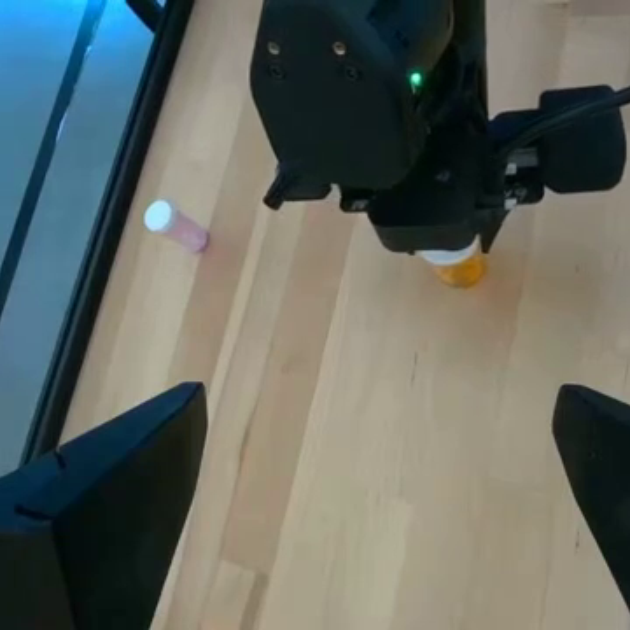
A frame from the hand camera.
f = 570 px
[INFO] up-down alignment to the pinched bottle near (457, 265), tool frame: down by 4.0 centimeters
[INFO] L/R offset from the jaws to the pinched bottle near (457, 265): right by 7.8 centimeters
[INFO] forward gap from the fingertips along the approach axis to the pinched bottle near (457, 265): 27.9 centimeters
